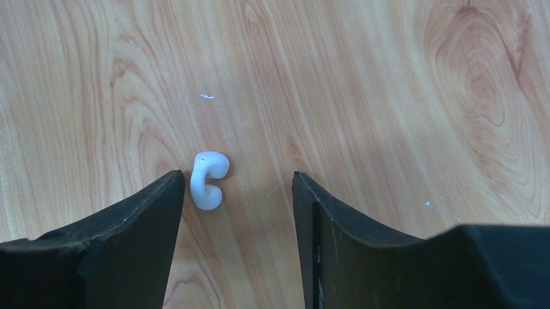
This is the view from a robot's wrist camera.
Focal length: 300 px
Input: With respect to the gripper, is the white earbud located on the left or on the right?
(A) right
(B) left
Output: B
Input: What's the forward offset of the white earbud from the fingertips along the tool axis?
Output: 0.006m.
